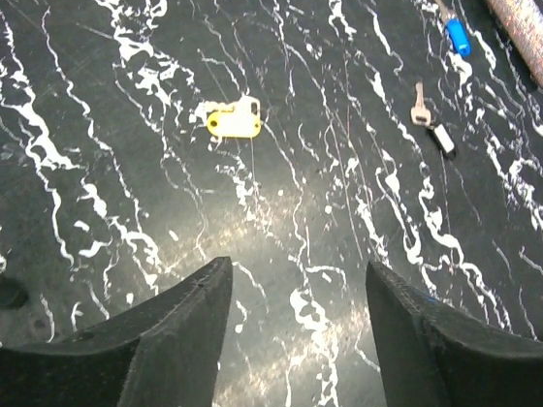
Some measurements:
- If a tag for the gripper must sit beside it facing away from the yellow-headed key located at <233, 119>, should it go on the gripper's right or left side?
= right
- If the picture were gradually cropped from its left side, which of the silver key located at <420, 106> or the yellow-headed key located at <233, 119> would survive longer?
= the silver key
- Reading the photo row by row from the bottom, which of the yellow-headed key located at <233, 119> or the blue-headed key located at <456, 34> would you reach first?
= the yellow-headed key
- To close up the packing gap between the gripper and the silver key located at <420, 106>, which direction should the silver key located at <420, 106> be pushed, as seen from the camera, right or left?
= left
